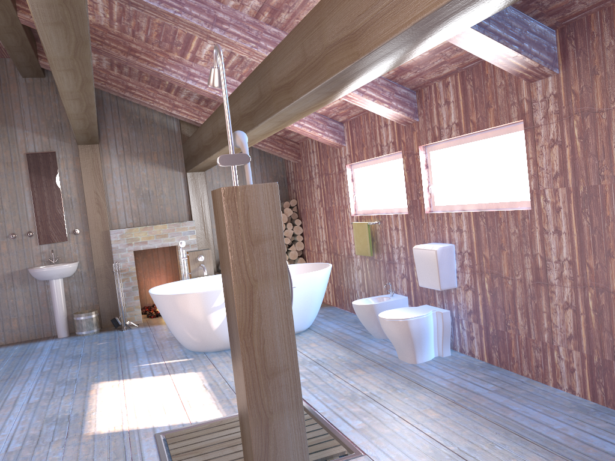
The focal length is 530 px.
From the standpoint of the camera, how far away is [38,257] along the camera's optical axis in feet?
22.8

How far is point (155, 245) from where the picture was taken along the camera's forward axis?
23.8 feet

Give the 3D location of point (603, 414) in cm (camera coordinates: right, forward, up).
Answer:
(167, 300, -104)

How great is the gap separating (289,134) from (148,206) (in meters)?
2.23

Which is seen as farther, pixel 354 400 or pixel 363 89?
pixel 363 89

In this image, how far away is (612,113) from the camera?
2.82 meters

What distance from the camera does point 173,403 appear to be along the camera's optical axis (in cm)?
397

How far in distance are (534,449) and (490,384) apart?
94 cm

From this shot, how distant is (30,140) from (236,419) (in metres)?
5.22

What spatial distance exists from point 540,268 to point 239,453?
2188 millimetres

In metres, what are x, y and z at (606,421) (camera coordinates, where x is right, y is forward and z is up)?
(1.64, 2.91, -1.05)

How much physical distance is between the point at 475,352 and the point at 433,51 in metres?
2.31

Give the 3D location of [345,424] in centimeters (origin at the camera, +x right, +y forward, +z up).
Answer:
(23, 326, -118)

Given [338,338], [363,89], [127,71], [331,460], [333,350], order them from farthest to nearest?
[127,71] → [338,338] → [333,350] → [363,89] → [331,460]

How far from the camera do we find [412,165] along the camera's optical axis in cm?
474

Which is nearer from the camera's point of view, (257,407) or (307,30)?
(257,407)

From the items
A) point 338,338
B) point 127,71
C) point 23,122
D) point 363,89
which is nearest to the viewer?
point 363,89

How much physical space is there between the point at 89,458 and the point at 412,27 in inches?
117

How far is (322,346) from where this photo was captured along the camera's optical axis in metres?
5.07

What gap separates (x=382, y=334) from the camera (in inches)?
198

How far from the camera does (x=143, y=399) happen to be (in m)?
4.12

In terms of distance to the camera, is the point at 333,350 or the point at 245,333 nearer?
the point at 245,333

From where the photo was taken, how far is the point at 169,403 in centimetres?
398
